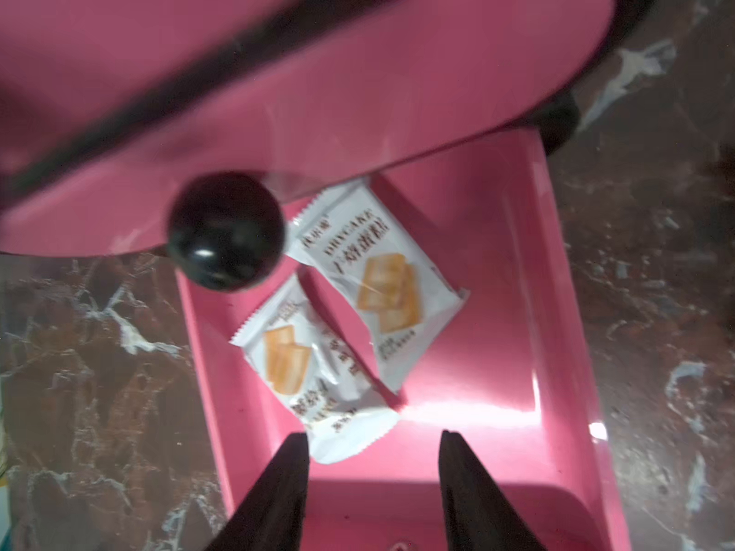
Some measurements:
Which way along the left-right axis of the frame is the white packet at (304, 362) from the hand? left
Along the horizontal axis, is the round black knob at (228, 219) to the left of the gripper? yes
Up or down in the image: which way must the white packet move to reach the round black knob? up
